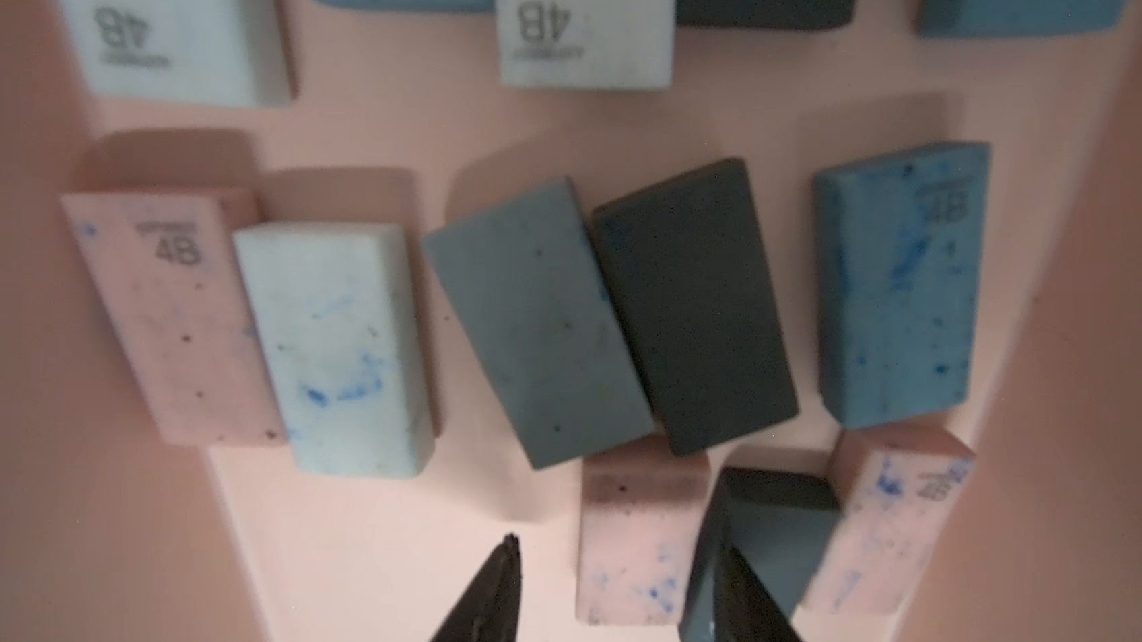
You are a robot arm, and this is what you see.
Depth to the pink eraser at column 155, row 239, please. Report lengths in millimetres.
~71 millimetres
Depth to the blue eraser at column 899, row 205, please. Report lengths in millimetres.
~72 millimetres
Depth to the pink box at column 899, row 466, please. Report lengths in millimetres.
~92 millimetres
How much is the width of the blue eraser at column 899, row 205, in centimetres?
~2.6 centimetres
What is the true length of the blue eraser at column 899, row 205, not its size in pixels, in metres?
~0.046 metres
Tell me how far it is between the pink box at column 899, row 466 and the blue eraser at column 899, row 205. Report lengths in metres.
~0.051 metres
